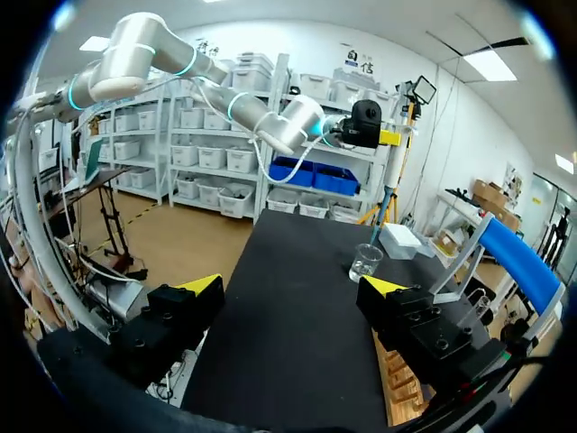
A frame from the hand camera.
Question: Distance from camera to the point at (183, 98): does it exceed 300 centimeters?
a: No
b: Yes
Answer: a

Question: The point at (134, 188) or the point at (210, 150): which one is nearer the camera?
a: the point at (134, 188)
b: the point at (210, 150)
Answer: b

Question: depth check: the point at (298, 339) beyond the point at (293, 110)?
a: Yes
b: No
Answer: b

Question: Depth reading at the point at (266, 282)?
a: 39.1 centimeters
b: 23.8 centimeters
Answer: a

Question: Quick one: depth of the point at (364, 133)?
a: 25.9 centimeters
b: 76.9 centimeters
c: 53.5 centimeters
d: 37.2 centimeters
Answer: d

